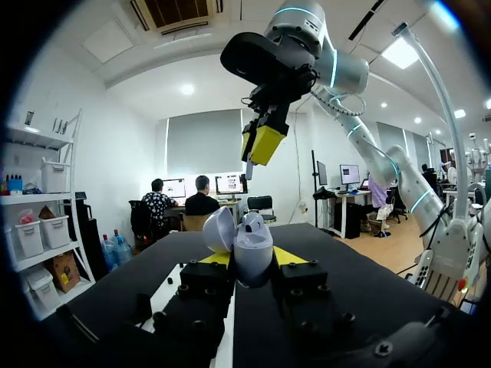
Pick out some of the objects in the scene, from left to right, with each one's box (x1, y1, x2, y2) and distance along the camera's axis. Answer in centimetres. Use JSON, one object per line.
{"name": "computer monitor", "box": [163, 179, 186, 198], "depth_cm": 262.8}
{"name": "computer monitor", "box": [215, 174, 248, 195], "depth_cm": 271.6}
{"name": "black office chair", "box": [247, 196, 276, 224], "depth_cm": 208.0}
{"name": "computer monitor", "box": [317, 160, 328, 186], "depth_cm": 231.2}
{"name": "white desk", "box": [326, 190, 371, 238], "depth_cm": 208.4}
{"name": "black computer tower", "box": [334, 202, 361, 239], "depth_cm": 205.9}
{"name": "computer monitor", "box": [340, 165, 360, 185], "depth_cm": 249.9}

